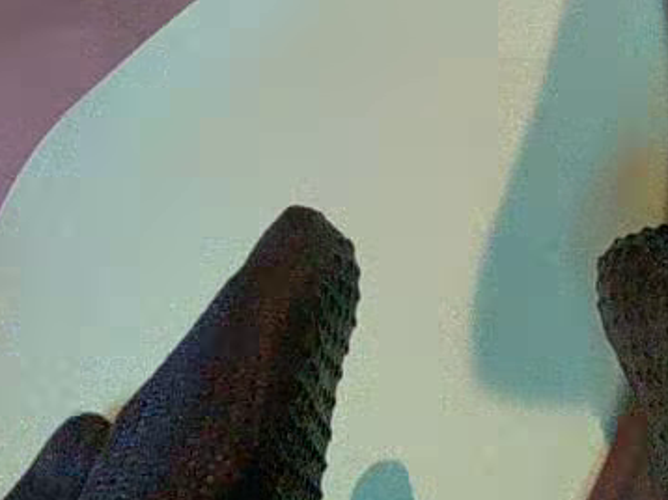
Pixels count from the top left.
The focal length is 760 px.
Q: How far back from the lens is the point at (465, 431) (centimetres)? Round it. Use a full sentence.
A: From the viewpoint of this photo, the point at (465, 431) is 13 cm away.
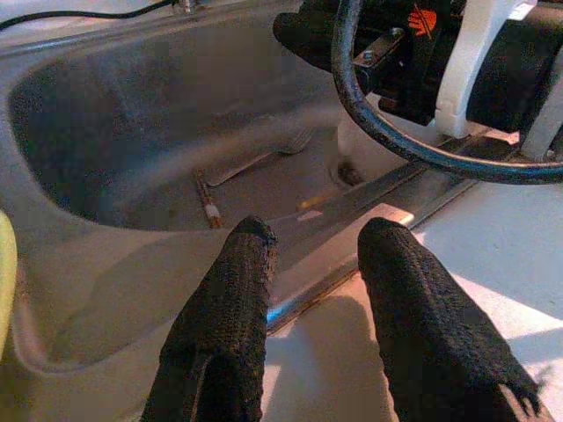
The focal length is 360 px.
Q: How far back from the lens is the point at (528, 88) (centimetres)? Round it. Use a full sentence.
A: From the viewpoint of this photo, the point at (528, 88) is 11 cm away.
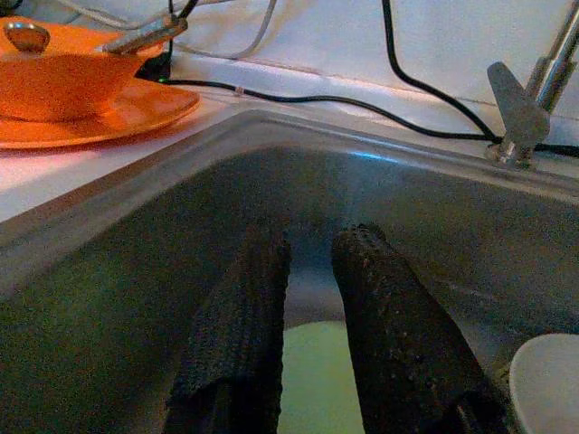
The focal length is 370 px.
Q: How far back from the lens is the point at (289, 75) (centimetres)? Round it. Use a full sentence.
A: From the viewpoint of this photo, the point at (289, 75) is 42 cm away.
